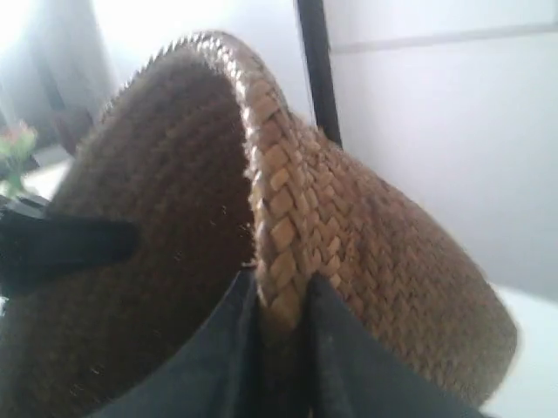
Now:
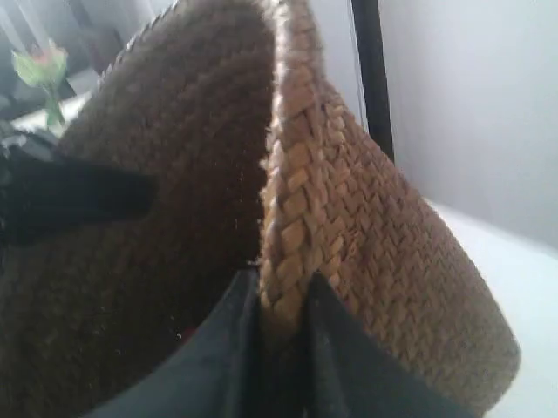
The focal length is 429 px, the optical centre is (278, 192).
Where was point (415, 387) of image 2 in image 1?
on the gripper
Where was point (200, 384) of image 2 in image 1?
on the gripper
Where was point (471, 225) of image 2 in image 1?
hidden
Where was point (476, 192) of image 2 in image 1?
hidden
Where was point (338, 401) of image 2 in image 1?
on the gripper
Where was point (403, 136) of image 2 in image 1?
hidden
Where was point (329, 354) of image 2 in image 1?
on the gripper
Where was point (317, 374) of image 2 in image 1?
on the gripper
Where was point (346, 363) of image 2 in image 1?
on the gripper
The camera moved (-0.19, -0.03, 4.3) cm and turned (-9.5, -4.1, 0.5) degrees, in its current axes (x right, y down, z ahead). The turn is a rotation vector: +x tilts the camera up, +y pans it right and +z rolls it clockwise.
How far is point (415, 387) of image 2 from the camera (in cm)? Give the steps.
Same point in image 1: it moves with the camera, so can't triangulate
Depth ≈ 6.8 cm
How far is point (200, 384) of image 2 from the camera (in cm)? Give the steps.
Same point in image 1: it moves with the camera, so can't triangulate
Depth ≈ 6.7 cm
